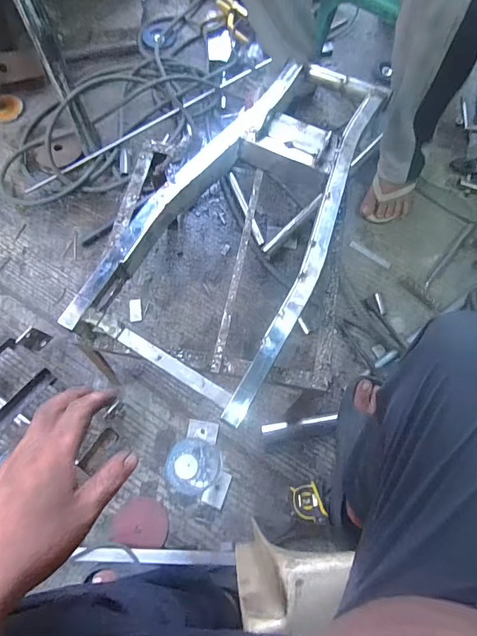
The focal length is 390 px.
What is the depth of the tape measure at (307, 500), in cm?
71.0
